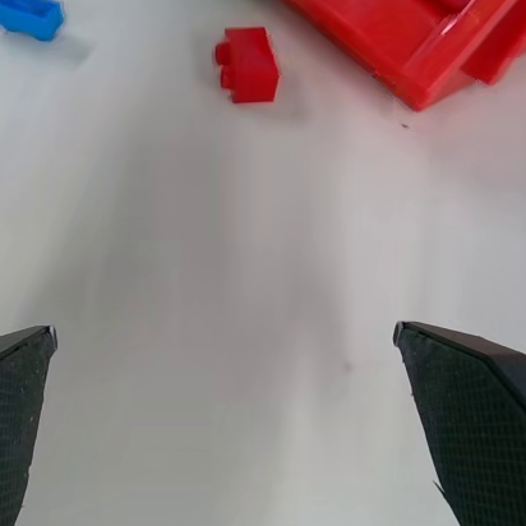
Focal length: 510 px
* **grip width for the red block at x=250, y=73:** 2.5cm
